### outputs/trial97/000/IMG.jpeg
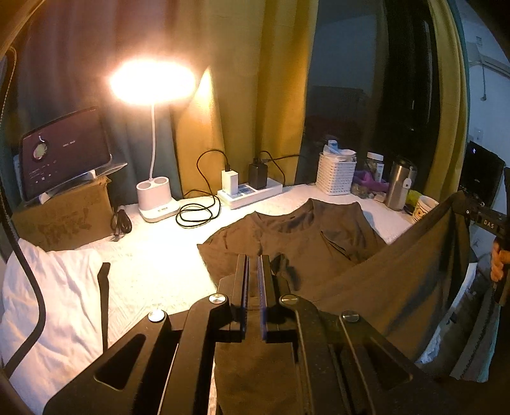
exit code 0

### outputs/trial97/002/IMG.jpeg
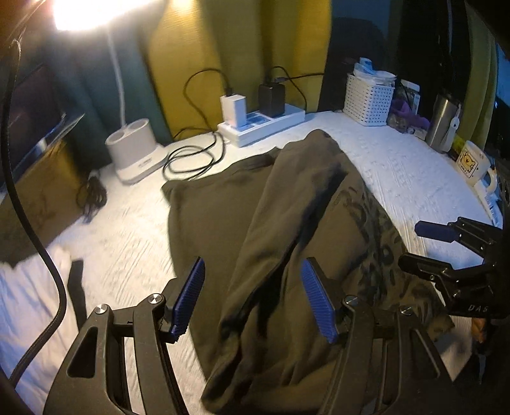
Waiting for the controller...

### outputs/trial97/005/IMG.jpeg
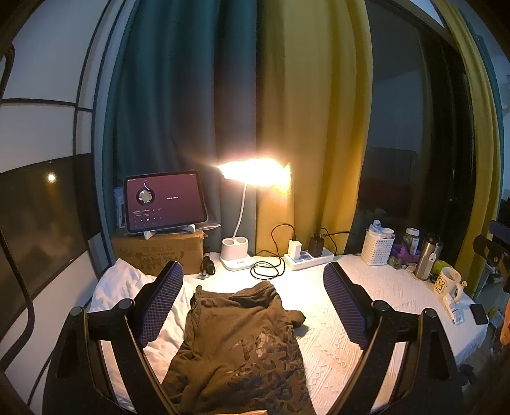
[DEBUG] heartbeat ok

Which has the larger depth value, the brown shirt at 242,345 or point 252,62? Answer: point 252,62
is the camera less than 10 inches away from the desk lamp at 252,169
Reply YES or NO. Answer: NO
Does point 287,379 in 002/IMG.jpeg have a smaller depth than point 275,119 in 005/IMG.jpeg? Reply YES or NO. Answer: YES
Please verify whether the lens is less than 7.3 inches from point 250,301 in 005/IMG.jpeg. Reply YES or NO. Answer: NO
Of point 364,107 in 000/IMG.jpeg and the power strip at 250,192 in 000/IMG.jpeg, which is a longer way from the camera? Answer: point 364,107 in 000/IMG.jpeg
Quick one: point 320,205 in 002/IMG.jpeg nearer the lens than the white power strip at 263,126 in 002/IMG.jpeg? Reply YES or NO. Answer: YES
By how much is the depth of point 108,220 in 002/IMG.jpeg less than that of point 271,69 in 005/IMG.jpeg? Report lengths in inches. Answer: 8.3
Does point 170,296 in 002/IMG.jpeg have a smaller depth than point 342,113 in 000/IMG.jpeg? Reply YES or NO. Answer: YES
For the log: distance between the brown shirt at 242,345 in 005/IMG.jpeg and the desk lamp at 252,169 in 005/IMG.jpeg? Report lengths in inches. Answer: 17.0
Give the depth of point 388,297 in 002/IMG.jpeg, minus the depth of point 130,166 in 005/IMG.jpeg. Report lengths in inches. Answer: -16.4
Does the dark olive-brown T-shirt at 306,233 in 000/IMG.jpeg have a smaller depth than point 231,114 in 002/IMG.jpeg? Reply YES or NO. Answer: NO
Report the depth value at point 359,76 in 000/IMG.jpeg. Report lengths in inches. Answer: 24.0
